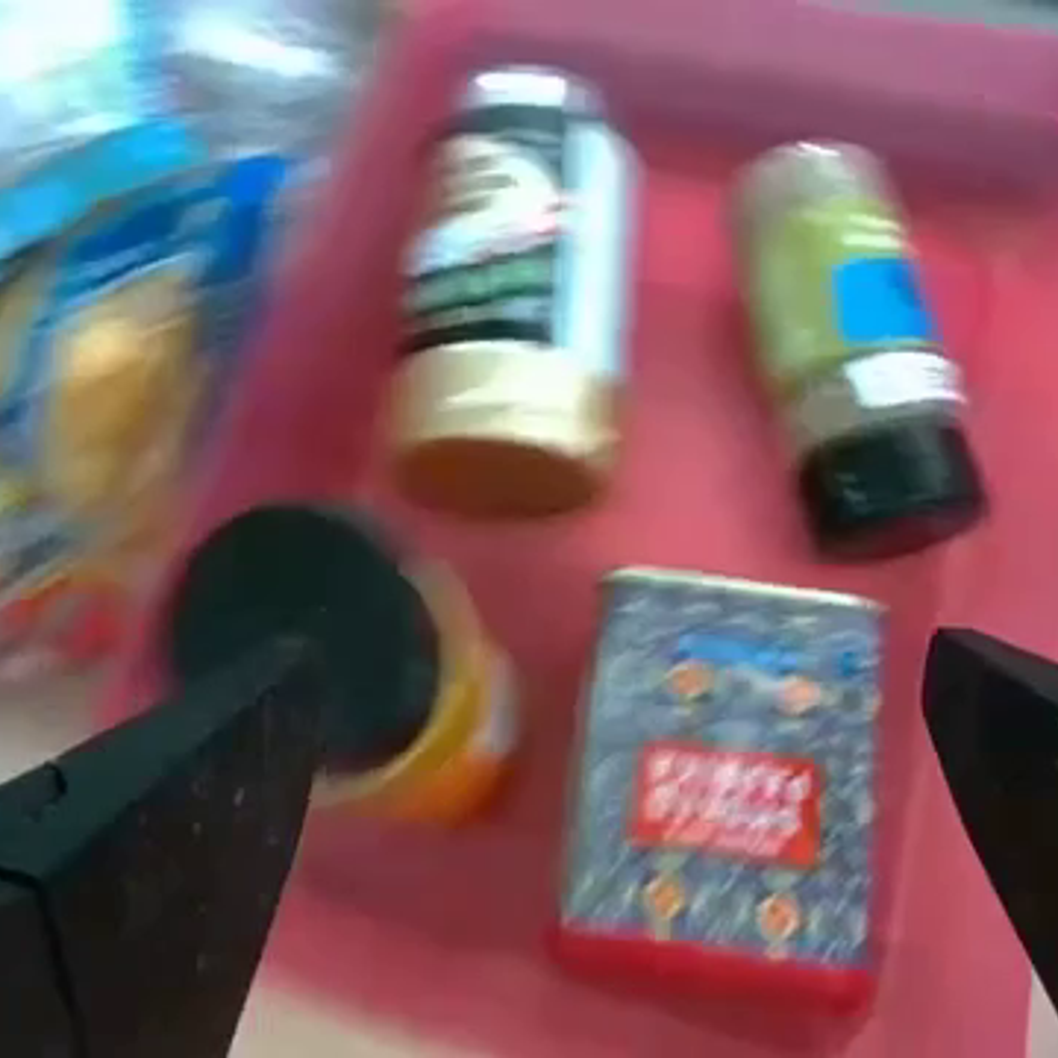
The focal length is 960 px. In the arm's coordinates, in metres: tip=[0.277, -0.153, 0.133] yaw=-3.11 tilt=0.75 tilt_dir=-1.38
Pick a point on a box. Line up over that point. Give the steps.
Box: pixel (724, 771)
Where the gripper would land: (672, 792)
Offset right in the image ~ 0.011 m
Offset up in the image ~ 0.005 m
Image right, in the arm's axes = (cos(yaw), sin(yaw)) = (cos(-3.11), sin(-3.11)) = (-1.000, -0.032)
Image up, in the arm's axes = (-sin(yaw), cos(yaw)) = (0.032, -1.000)
Move = offset right * image right + offset up * image up = 0.011 * (-1.000, -0.032) + 0.005 * (0.032, -1.000) = (-0.011, -0.005) m
New position = tip + move = (0.277, -0.153) + (-0.011, -0.005) = (0.266, -0.158) m
Length of the move = sqrt((-0.011)**2 + (-0.005)**2) = 0.012 m
Lined up already (within 0.02 m)? 0.012 < 0.02, so yes
